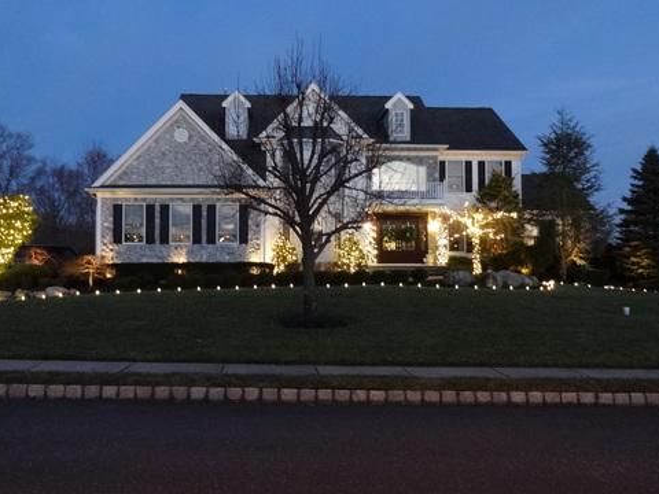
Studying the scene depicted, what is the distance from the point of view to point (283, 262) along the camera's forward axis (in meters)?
27.4

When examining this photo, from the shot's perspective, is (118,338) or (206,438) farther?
(118,338)

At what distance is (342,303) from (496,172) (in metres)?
16.3

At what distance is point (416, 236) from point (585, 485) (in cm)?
2568

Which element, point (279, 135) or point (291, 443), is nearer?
point (291, 443)

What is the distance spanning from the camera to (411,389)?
9622 mm

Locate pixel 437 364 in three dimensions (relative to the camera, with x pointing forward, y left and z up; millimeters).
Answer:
(11639, -1887, -2062)

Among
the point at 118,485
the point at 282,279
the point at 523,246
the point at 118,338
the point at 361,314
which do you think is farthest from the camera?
the point at 523,246

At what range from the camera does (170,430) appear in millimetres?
7260

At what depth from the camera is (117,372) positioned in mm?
9959

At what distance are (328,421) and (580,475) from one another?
298 centimetres

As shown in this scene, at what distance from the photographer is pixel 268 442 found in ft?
22.4

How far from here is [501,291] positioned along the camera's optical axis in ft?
66.2

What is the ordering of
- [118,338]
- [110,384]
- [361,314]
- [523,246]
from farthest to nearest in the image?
[523,246] → [361,314] → [118,338] → [110,384]

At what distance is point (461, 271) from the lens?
23.8 meters

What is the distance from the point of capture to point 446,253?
101 ft

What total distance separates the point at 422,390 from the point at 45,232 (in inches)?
2090

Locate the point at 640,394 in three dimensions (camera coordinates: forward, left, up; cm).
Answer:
(985, -454, -216)

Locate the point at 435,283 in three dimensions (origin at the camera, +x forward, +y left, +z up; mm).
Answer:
(24380, -3902, -1339)

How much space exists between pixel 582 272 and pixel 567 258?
0.97m

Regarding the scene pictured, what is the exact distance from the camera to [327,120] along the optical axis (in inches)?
611

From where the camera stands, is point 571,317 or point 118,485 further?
point 571,317

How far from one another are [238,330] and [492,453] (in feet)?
26.2
